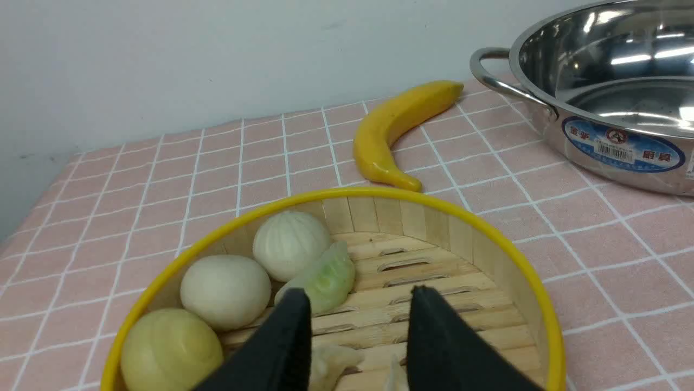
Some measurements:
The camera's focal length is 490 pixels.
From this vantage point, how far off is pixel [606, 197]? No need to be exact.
0.35 m
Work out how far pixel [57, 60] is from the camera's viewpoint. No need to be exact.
0.49 m
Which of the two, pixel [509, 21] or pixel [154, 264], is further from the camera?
pixel [509, 21]
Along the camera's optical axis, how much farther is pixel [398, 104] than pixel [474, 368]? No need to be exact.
0.38 m
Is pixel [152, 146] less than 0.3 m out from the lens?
no
